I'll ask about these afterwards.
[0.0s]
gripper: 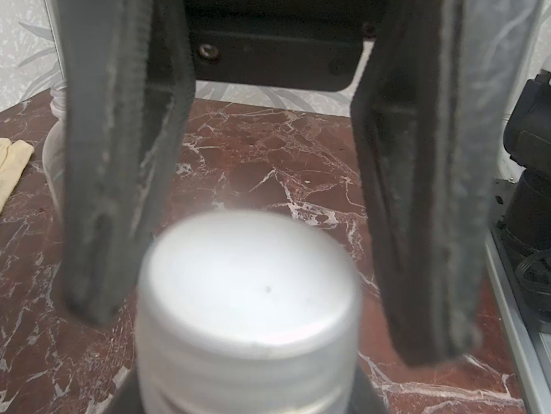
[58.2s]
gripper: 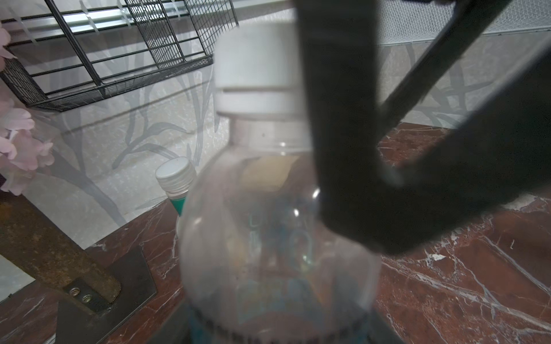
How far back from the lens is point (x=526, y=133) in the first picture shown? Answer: 323 mm.
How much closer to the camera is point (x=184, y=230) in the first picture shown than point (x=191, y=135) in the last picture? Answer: 513 mm.
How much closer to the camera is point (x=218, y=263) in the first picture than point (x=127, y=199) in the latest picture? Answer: 452 mm.
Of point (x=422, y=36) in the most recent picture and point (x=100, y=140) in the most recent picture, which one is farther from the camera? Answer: Point (x=422, y=36) in the most recent picture.
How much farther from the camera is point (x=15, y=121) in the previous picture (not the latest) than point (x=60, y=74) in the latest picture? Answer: 189 mm.
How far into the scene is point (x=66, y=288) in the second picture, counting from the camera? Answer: 279 mm.
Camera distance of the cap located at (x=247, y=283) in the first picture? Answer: 63 mm.
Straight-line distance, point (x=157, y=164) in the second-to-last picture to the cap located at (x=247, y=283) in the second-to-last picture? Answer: 32 mm.
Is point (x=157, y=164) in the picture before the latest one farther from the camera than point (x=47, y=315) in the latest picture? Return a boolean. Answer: False
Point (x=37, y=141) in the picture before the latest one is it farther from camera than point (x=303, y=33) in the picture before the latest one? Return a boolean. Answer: True
